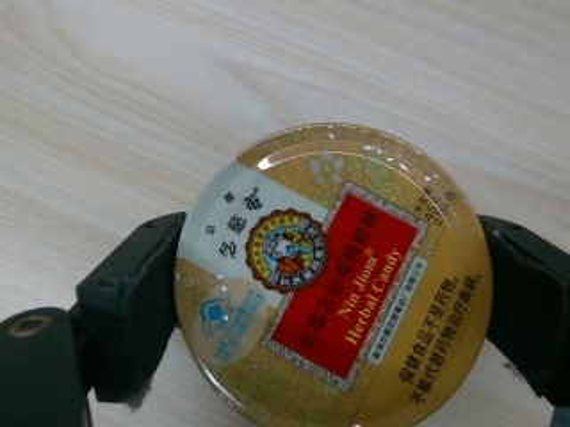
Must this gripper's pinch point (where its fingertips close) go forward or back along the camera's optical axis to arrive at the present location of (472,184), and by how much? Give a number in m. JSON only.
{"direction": "forward", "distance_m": 0.020}

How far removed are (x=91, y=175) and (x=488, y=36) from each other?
15.0 cm

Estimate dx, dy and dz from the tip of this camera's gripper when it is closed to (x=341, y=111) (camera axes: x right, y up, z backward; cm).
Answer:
(0.9, 4.2, -2.3)

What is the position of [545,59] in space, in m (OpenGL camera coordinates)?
(0.097, 0.057, -0.141)

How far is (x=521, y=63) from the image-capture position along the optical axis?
0.141 metres

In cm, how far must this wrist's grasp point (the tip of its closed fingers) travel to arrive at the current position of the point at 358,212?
3.9

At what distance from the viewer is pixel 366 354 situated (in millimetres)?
73

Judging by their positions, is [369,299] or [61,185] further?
[61,185]

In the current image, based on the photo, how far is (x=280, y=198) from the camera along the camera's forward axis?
0.074 m

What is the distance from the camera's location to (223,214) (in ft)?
0.243

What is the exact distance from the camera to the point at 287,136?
77mm

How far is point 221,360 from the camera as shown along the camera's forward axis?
7.3cm

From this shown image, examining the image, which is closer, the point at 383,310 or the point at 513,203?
the point at 383,310

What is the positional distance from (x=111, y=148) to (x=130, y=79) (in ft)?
0.084

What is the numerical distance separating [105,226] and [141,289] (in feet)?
0.224

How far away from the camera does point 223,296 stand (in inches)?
2.89

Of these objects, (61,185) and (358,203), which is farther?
(61,185)

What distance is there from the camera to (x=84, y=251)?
0.125 m

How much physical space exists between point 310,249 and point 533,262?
4.2 cm

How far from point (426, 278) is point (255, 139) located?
0.258 feet

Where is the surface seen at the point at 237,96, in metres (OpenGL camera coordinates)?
(-0.016, 0.040, -0.135)

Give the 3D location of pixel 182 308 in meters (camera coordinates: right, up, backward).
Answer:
(-0.020, -0.018, -0.075)

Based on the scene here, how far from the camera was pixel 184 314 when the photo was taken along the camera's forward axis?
7.5 cm

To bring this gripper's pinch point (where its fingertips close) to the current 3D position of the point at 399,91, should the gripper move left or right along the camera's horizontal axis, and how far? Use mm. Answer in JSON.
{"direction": "right", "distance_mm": 30}

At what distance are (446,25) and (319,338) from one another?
0.128 m
